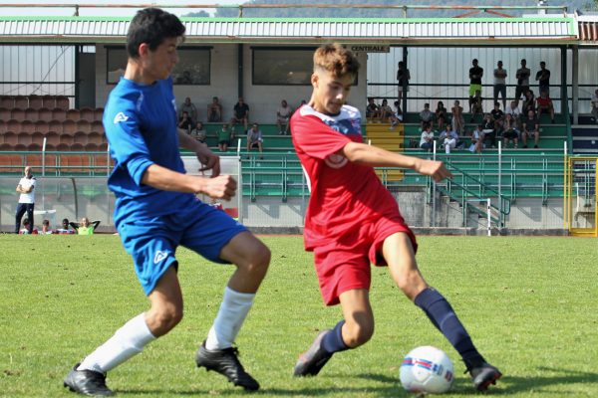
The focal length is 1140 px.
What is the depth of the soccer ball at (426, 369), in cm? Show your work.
Endpoints: (398, 370), (454, 370)
Real span ~ 30.8 cm
Span in the image = 454 - 398 = 56 px
Distance from the camera = focal length * real span / span in the image = 1140 * 30.8 / 56 = 627.0 cm
